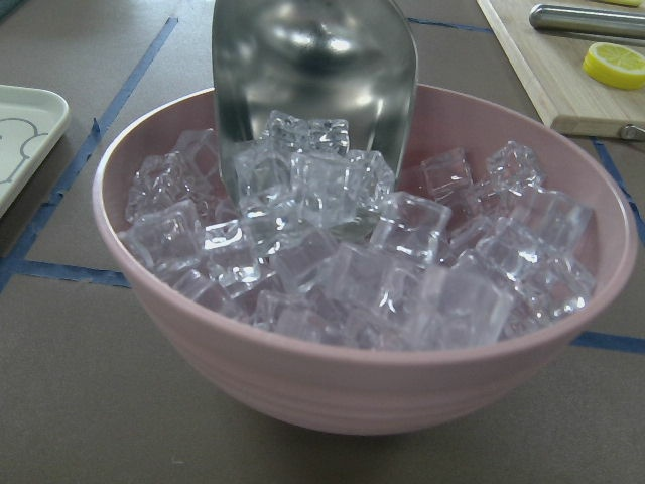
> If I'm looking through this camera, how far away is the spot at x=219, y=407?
approx. 21.9 cm
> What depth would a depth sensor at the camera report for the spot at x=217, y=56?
approx. 21.0 cm
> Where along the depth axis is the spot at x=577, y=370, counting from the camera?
approx. 25.0 cm
